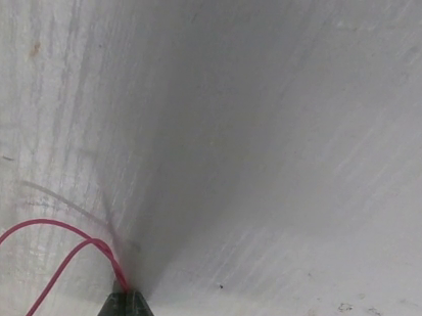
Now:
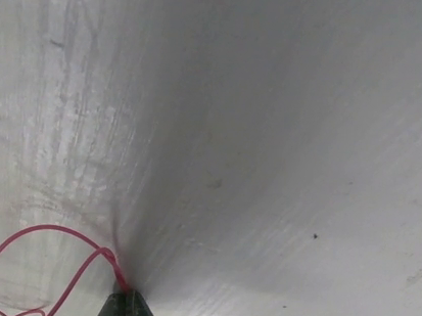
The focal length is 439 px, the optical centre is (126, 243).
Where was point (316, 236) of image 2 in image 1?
[221, 286]
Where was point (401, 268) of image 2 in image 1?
[294, 309]
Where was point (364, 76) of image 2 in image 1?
[218, 176]
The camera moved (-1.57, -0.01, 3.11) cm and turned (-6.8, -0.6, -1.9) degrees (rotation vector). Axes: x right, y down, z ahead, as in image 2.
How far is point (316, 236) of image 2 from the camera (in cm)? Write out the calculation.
Same point in image 1: (221, 286)
Lens distortion: small
Without the rotation = (221, 286) rotated by (6.8, 0.6, 1.9) degrees = (225, 237)
Disparity in x = 225 - 316 = -91 px
Pixels from centre = 225 - 126 = 99 px
Depth = (focal length * move right - pixels from centre * move ahead) / disparity = (439 * (-1.57) - 99 * 3.11) / (-91) = (-689.23 - 307.89) / (-91) = -997.12 / (-91) = 11.0 cm
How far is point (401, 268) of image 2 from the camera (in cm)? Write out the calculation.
Same point in image 1: (294, 309)
Lens distortion: small
Without the rotation = (294, 309) rotated by (6.8, 0.6, 1.9) degrees = (296, 262)
Disparity in x = 296 - 401 = -105 px
Pixels from centre = 296 - 126 = 170 px
Depth = (focal length * move right - pixels from centre * move ahead) / disparity = (439 * (-1.57) - 170 * 3.11) / (-105) = (-689.23 - 528.7) / (-105) = -1217.93 / (-105) = 11.6 cm
